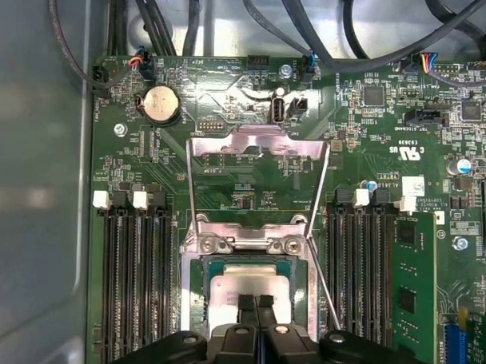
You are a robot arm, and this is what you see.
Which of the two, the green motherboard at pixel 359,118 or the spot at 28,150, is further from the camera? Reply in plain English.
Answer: Probably the green motherboard at pixel 359,118.
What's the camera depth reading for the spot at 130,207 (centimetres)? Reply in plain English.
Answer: The spot at 130,207 sits about 16.9 cm away.
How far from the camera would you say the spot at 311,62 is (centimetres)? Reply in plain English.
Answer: Approximately 16.6 cm.
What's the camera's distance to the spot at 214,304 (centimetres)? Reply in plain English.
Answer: 16.5 cm or so.
